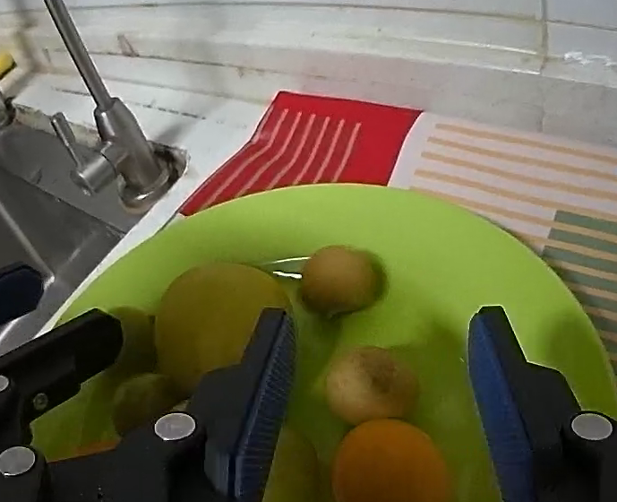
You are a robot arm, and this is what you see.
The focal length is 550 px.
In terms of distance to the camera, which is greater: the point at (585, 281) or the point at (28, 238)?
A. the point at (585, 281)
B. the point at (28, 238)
B
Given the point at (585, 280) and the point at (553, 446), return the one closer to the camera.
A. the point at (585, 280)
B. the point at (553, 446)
B
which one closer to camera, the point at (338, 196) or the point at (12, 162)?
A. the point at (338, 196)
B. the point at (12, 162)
A
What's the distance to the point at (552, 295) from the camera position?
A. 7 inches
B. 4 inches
A
